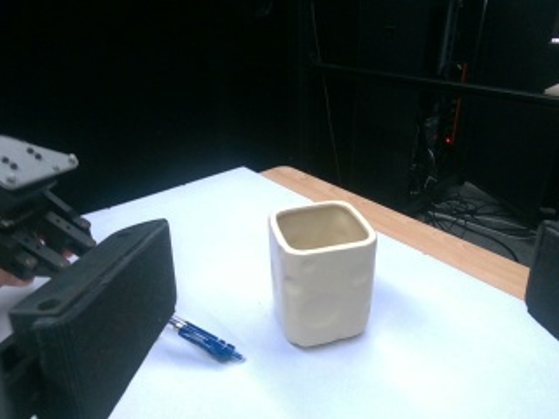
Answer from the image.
Using depth, how far is point (523, 34) from point (236, 351), in cm? Digits only.
188.5
Depth estimate for point (18, 46), please. Answer in cm. Digits only.
99.7
How much distance separates the camera from point (523, 34), in cm? Digits only.
157.7
depth of point (11, 34)
Answer in cm. Digits only.
98.1
How much distance separates the camera from point (198, 114), in cm? Digits only.
137.1
